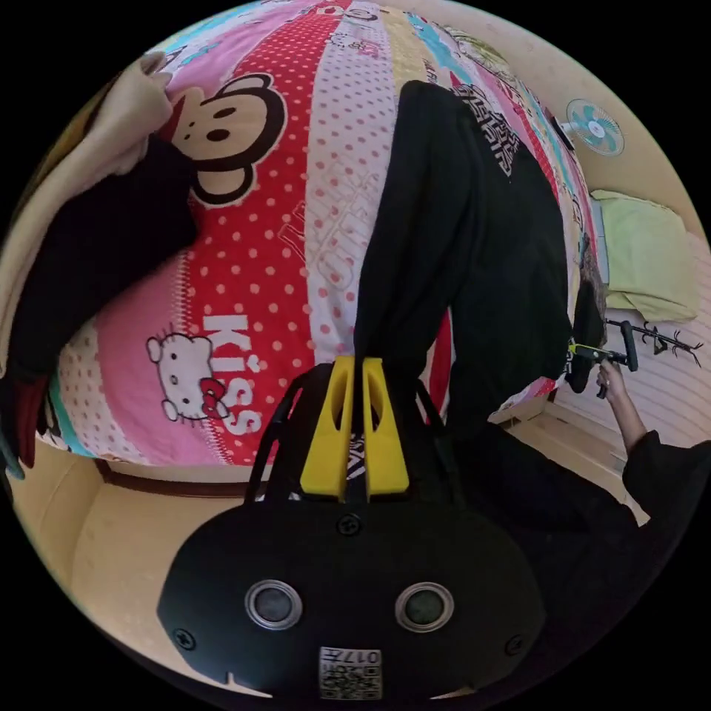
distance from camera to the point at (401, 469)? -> The depth is 0.066 metres.
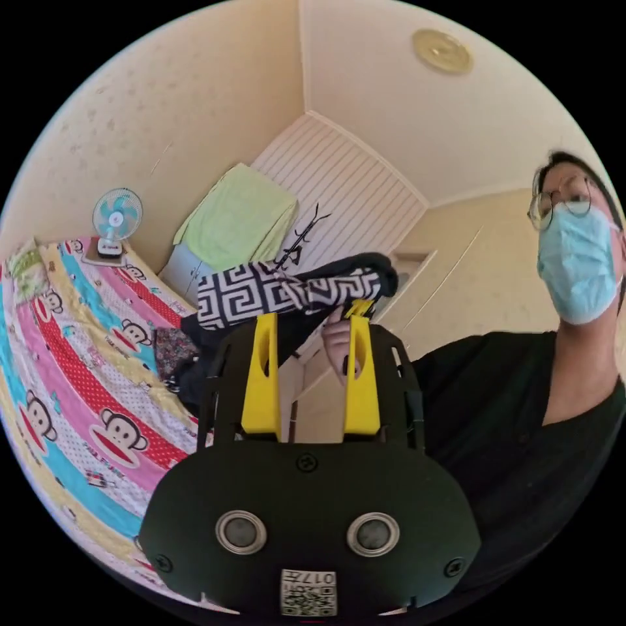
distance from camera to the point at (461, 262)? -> The depth is 1.131 metres.
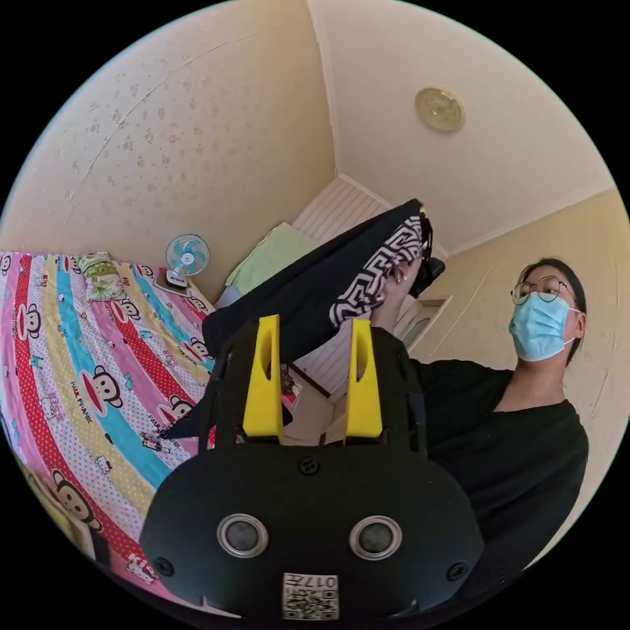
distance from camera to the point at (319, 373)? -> The depth is 2.707 metres.
